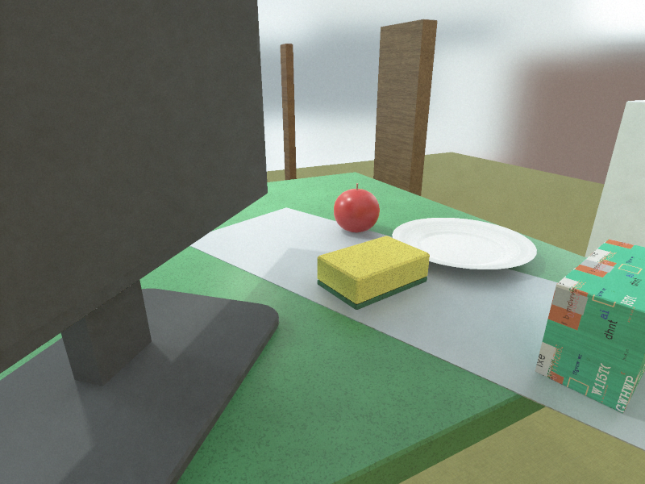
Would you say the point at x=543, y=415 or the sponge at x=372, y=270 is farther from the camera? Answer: the point at x=543, y=415
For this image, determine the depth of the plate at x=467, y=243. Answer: ~553 mm
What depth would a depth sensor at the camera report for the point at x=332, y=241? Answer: ~569 mm
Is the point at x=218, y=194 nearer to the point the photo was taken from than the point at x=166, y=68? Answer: no
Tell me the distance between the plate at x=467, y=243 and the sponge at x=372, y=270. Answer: ~212 mm
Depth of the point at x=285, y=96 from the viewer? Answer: ~1771 mm
